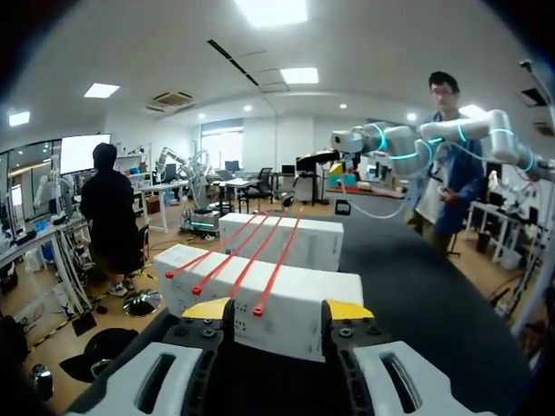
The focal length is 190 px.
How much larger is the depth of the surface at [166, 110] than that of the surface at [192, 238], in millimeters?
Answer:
Approximately 1179 mm
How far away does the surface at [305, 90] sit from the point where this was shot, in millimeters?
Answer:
Approximately 3413 mm
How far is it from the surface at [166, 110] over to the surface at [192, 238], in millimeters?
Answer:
Approximately 3469 mm
